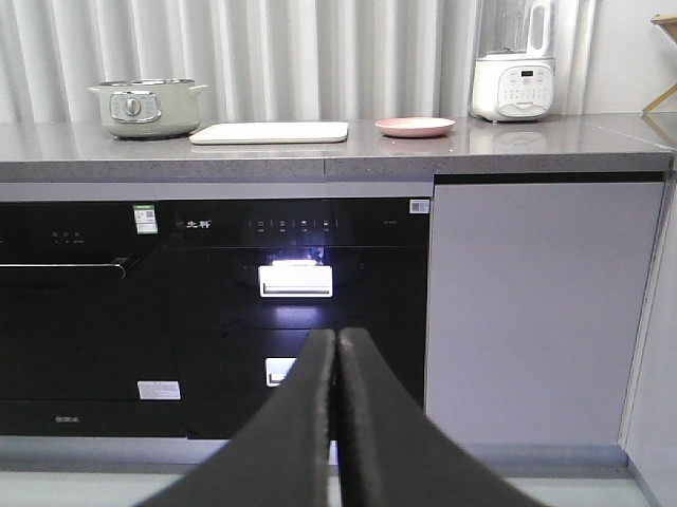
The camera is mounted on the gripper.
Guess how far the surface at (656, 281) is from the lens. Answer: 1.10 meters
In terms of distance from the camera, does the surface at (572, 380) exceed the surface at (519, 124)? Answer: no
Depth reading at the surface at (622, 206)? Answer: 1.07 meters
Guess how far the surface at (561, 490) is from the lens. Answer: 1.29 meters
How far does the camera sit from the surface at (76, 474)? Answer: 1.37 meters
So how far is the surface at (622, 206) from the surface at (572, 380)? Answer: 0.43 meters
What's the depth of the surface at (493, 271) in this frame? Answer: 1.14 meters
